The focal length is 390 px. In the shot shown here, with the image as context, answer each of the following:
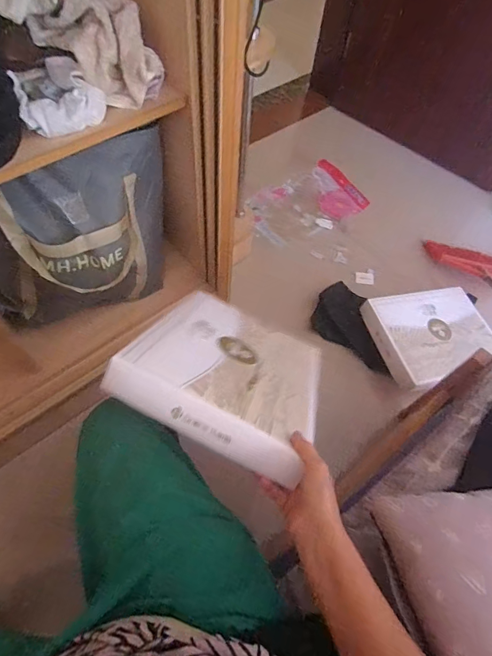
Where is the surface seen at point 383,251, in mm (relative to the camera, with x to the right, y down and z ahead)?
(617, -346, 1752)

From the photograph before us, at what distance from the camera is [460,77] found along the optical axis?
164.5 cm

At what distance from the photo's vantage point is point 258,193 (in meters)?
1.45

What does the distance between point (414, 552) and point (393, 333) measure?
77.4cm

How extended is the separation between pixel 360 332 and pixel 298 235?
45.1 cm

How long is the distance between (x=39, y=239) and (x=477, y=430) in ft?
2.75

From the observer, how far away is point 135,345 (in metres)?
0.52

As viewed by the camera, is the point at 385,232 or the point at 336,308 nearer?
the point at 336,308

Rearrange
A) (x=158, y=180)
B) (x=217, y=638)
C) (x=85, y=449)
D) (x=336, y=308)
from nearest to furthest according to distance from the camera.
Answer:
(x=217, y=638)
(x=85, y=449)
(x=158, y=180)
(x=336, y=308)

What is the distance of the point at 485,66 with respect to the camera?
1559 millimetres

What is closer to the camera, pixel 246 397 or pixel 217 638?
pixel 217 638

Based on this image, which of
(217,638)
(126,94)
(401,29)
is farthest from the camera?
(401,29)

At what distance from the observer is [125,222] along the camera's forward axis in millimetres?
827

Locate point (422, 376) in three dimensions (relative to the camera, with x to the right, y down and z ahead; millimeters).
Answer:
(467, 128, 1049)

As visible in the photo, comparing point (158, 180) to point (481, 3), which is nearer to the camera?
point (158, 180)

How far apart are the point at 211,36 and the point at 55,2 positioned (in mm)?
261

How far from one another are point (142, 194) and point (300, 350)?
0.49 metres

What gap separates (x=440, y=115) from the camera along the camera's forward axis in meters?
1.76

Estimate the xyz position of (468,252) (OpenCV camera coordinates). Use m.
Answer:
(0.761, -0.260, 1.346)

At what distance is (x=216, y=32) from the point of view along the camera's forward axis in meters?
0.56

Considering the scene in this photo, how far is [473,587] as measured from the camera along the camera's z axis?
363 mm

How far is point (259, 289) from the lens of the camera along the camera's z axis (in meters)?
1.34

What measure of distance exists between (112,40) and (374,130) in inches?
66.95
